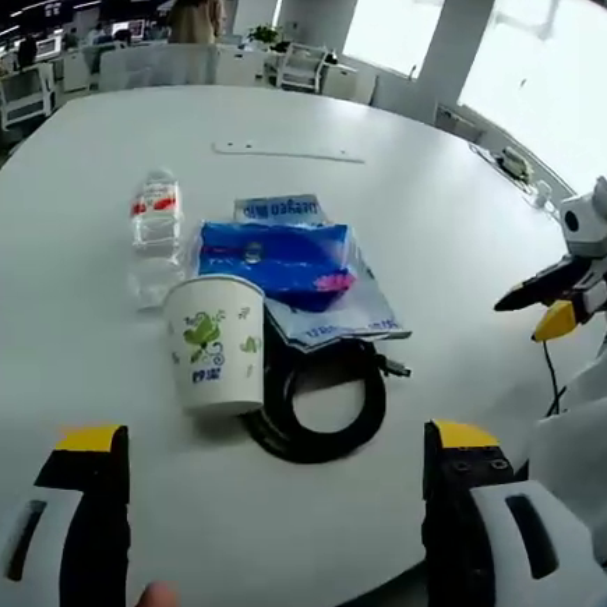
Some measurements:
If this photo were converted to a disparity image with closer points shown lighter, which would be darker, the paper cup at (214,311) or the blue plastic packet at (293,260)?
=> the blue plastic packet
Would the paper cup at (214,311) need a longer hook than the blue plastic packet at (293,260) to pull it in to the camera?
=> no
